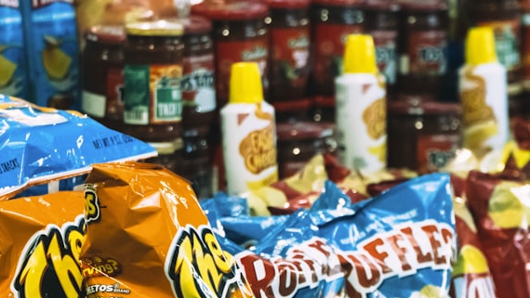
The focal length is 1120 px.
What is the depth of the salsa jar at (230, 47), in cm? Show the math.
Endpoints: (221, 0), (221, 106)
Physical size: about 16.3 cm
Size in the image = 106 - 0 = 106 px
Distance from the camera = focal length * physical size / size in the image = 1120 * 16.3 / 106 = 172.2 cm
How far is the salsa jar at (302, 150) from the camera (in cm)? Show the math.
Endpoints: (276, 149), (335, 149)
Physical size: about 9.2 cm
Size in the image = 335 - 276 = 59 px
Distance from the camera = focal length * physical size / size in the image = 1120 * 9.2 / 59 = 174.6 cm
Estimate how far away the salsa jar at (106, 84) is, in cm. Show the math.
Endpoints: (108, 24), (105, 125)
Physical size: about 14.4 cm
Size in the image = sqrt((108 - 105)^2 + (125 - 24)^2) = 101 px
Distance from the camera = focal length * physical size / size in the image = 1120 * 14.4 / 101 = 159.7 cm
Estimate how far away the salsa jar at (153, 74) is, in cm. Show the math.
Endpoints: (154, 21), (151, 142)
Physical size: about 16.9 cm
Size in the image = sqrt((154 - 151)^2 + (142 - 21)^2) = 121 px
Distance from the camera = focal length * physical size / size in the image = 1120 * 16.9 / 121 = 156.4 cm
